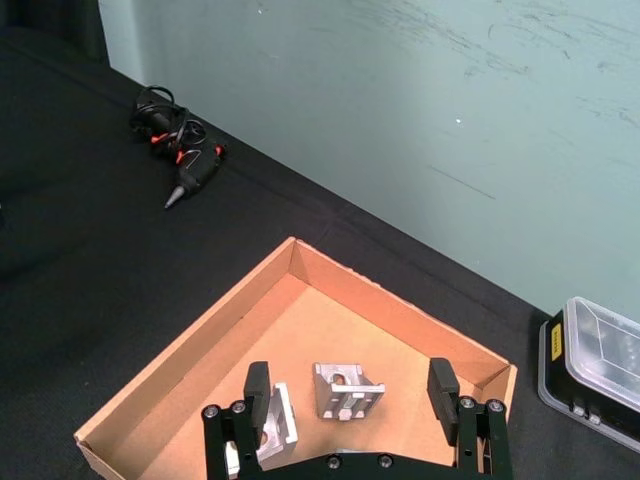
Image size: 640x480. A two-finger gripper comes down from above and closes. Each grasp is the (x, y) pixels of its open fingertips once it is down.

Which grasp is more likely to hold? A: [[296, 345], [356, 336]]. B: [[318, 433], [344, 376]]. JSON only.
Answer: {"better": "B", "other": "misses"}

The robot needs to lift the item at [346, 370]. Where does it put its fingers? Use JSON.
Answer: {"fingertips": [[296, 390], [390, 396]]}

